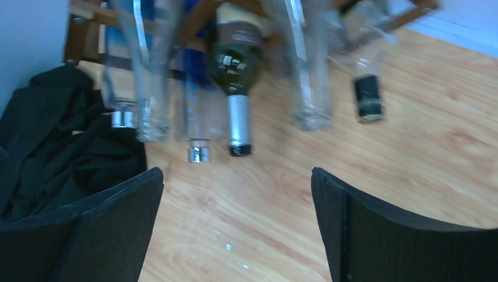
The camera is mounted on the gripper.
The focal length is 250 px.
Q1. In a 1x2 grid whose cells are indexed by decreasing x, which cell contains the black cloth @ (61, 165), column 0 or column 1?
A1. column 1

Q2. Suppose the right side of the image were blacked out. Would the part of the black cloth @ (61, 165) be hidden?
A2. no

